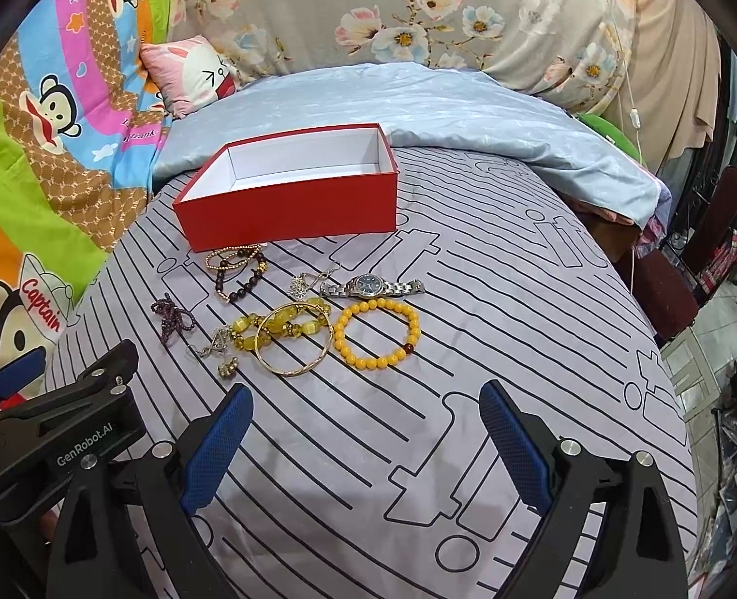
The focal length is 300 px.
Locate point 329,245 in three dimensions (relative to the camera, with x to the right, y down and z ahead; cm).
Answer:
(-3.8, -5.4, 29.1)

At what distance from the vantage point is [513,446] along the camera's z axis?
0.079m

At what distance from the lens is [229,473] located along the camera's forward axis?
0.498ft

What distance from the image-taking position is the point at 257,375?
0.203 meters

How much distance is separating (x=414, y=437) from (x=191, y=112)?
1.093m

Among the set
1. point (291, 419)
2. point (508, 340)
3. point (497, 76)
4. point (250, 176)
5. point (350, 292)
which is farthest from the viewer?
point (497, 76)

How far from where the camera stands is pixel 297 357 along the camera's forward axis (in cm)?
21.3

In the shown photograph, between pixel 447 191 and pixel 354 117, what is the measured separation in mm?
271

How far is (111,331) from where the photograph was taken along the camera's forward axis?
0.225 meters

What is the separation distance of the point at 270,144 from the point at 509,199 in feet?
1.123

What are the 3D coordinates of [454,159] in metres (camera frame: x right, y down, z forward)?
(0.137, -0.221, 0.425)

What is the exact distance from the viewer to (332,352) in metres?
0.215

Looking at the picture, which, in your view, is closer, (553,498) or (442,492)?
(553,498)

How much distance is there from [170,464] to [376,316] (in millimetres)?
189

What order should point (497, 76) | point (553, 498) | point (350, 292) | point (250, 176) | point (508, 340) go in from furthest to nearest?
point (497, 76) > point (250, 176) > point (350, 292) > point (508, 340) > point (553, 498)

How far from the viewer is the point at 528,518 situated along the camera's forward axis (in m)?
0.127

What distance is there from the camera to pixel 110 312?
9.44 inches

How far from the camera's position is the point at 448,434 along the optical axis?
0.171m

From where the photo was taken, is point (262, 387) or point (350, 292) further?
point (350, 292)

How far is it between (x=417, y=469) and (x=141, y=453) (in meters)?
0.199

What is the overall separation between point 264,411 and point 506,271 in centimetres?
23.7

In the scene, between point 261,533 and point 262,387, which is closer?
point 261,533

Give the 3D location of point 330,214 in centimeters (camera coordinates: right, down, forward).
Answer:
(-3.6, -8.2, 28.0)
